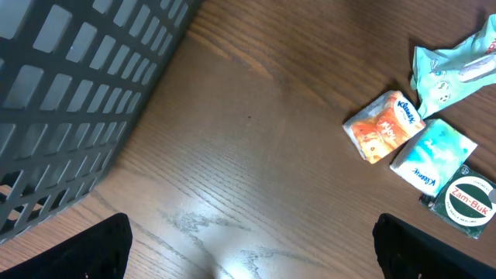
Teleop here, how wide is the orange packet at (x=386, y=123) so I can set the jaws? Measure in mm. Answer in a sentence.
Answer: For the orange packet at (x=386, y=123), the width is 75 millimetres.
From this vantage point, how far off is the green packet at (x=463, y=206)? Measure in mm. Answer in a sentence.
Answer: From the viewpoint of this photo, the green packet at (x=463, y=206) is 277 millimetres away.
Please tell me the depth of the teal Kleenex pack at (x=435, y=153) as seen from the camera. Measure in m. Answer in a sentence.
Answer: Looking through the camera, the teal Kleenex pack at (x=435, y=153) is about 0.272 metres away.
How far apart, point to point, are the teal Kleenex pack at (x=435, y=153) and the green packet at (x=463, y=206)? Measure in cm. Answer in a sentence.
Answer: The Euclidean distance from the teal Kleenex pack at (x=435, y=153) to the green packet at (x=463, y=206) measures 6.9 centimetres.
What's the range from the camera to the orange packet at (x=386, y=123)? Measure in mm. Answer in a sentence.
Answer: Measured from the camera, the orange packet at (x=386, y=123) is 272 millimetres away.
